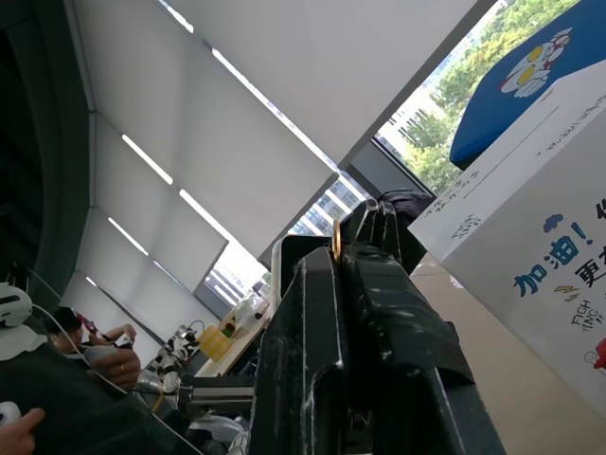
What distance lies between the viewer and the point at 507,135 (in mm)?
244

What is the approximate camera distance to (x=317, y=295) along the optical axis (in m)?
0.07

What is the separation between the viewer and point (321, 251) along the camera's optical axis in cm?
8.7

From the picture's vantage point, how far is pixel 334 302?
65 millimetres

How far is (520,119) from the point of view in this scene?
251mm

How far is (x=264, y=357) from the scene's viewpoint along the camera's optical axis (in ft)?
0.20

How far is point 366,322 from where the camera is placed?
61 millimetres

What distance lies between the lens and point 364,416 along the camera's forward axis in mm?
64

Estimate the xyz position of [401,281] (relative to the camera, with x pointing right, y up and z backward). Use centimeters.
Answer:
(2.0, -1.0, -6.9)

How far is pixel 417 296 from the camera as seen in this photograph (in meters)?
0.07
